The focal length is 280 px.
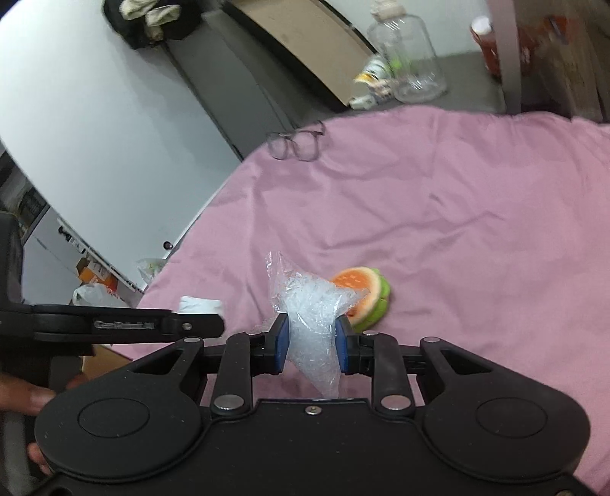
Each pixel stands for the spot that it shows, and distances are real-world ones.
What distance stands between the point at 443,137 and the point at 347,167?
13.4cm

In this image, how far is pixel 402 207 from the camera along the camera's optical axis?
284 millimetres

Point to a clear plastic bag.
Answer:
[311, 305]

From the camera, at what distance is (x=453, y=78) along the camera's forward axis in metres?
0.499

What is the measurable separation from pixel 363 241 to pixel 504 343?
0.165 metres

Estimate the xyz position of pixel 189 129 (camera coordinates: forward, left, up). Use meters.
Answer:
(1.318, 0.662, 0.650)

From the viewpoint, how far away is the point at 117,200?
42.95 inches

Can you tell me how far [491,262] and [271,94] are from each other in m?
0.566

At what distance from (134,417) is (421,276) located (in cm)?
22.2

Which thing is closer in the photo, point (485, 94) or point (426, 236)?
point (426, 236)

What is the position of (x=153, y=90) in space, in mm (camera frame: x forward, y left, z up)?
(1097, 806, 808)

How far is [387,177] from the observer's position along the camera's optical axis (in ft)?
1.046

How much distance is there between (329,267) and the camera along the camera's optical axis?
0.278 meters

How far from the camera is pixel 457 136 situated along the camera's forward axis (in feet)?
0.959

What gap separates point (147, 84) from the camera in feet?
3.482

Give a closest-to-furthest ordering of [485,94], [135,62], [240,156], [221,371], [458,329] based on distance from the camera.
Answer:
[221,371]
[458,329]
[485,94]
[135,62]
[240,156]

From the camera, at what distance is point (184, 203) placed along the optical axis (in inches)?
54.37

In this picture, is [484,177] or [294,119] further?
[294,119]
